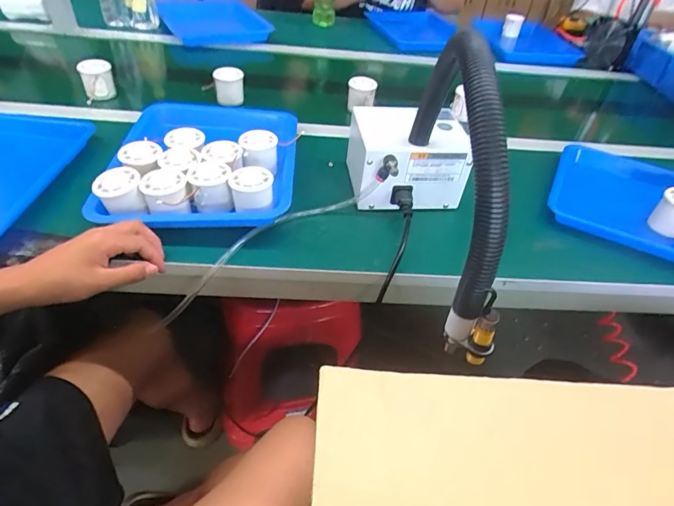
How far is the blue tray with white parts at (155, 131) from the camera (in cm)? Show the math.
Edge pixels: (90, 192), (290, 206)
True span ≈ 31.4 cm
Apparent span = √((290 − 90)² + (206 − 192)²) = 200 px
Focal length ≈ 430 px
Depth = focal length × true span / apparent span = 430 × 31.4 / 200 = 67.5 cm
